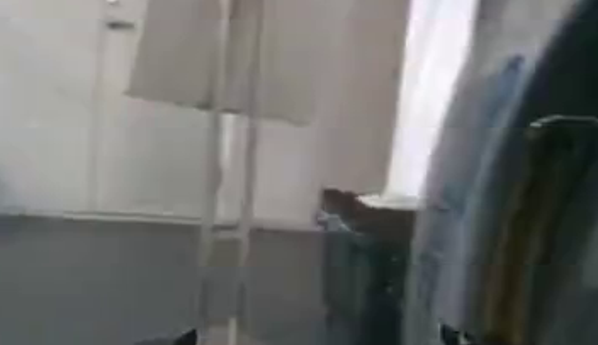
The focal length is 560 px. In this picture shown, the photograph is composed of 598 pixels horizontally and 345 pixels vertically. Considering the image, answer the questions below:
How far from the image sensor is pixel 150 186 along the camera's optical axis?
3.262 meters

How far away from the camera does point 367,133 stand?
3540mm

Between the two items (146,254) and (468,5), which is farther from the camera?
(146,254)

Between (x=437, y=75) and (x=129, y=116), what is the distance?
198.5 centimetres

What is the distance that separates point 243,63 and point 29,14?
204.6 cm

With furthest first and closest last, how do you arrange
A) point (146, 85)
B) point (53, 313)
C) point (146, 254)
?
point (146, 254) > point (53, 313) > point (146, 85)

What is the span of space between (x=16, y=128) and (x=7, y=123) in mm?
48

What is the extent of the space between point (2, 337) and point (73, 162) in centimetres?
174.6

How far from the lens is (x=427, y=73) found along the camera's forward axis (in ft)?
6.046

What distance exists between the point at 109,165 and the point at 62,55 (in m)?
0.639

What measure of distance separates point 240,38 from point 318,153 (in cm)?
200.7

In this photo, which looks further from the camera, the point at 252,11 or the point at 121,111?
the point at 121,111

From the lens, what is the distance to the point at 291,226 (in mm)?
3420

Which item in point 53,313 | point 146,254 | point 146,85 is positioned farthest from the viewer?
point 146,254

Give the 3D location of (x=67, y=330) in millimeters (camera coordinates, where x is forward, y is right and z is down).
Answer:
(1611, -678, 462)

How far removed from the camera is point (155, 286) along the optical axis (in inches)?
83.35

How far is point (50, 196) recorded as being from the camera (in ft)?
10.163

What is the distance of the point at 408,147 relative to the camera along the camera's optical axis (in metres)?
1.900

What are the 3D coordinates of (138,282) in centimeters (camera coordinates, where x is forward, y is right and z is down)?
(214.4, -61.9, 42.6)

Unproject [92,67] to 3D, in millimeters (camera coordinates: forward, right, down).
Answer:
(3115, -1133, -573)

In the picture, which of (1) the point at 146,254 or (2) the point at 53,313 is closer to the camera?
(2) the point at 53,313

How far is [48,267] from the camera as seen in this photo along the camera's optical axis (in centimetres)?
223.3

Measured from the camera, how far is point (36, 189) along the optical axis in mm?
3073
